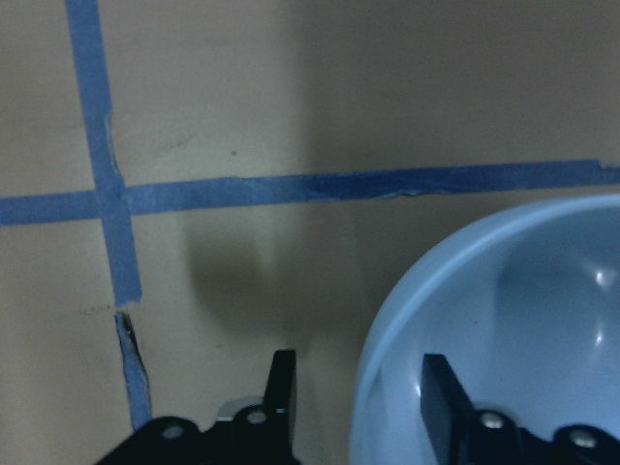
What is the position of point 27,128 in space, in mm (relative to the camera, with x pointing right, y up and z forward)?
(-97, 36, 152)

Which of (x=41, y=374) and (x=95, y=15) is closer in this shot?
(x=95, y=15)

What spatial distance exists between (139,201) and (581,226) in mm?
155

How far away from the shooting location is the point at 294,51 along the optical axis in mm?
151

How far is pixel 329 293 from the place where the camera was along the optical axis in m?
0.173

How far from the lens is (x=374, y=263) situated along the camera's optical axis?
0.171m

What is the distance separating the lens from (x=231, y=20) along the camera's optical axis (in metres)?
0.147

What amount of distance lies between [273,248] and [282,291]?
0.057 ft

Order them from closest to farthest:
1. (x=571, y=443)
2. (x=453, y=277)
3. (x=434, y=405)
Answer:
(x=571, y=443) → (x=434, y=405) → (x=453, y=277)

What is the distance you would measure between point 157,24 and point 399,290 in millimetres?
123

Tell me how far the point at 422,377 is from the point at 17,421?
0.161 metres

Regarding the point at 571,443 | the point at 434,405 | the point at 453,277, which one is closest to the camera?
the point at 571,443

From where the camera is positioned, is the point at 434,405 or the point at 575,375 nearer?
the point at 434,405

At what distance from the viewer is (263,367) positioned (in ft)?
0.590

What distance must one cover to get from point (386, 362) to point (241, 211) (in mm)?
73

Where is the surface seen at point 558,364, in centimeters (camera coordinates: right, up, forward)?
(9.6, -5.1, 17.5)

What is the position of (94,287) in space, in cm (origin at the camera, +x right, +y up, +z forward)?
(-8.1, -2.0, 16.7)

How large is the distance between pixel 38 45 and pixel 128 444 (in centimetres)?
12.7

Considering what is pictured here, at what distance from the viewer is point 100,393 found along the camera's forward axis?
0.179m

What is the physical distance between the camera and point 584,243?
16.0 cm

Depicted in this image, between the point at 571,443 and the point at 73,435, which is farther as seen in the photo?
the point at 73,435

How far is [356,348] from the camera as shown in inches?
7.08

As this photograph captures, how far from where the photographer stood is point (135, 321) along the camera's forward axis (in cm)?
17.2
